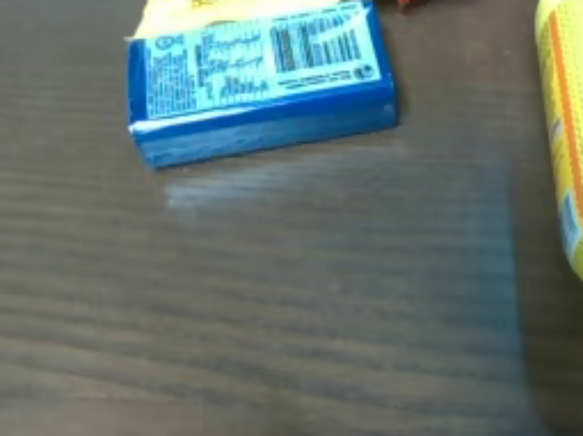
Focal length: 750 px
the blue Oreo pack @ [261, 83] major axis length: 3.0 inches.
the blue Oreo pack @ [261, 83] measured width: 1.5 inches.
depth to the blue Oreo pack @ [261, 83]: 8.4 inches.
